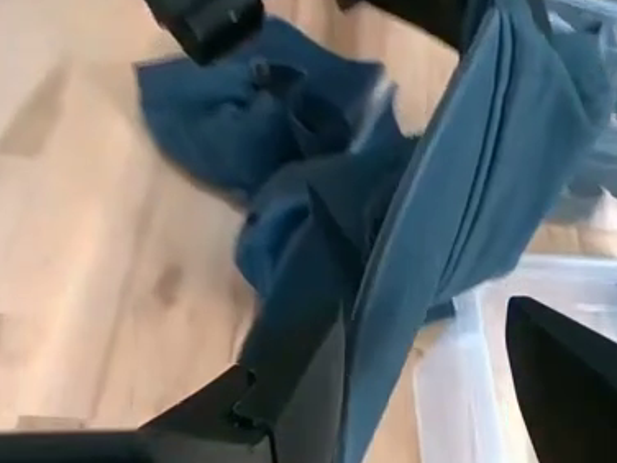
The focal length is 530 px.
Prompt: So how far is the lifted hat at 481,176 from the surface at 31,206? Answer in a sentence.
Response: The distance separating the lifted hat at 481,176 and the surface at 31,206 is roughly 37.7 centimetres.

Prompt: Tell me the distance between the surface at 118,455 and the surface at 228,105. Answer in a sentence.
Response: The actual distance between the surface at 118,455 and the surface at 228,105 is close to 47.5 centimetres.

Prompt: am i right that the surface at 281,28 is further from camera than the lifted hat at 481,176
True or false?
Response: true

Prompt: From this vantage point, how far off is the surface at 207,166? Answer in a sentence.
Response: Looking through the camera, the surface at 207,166 is about 45.3 centimetres away.

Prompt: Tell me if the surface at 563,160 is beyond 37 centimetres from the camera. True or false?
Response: false

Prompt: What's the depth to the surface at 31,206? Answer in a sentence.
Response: From the viewpoint of this photo, the surface at 31,206 is 43.0 centimetres away.

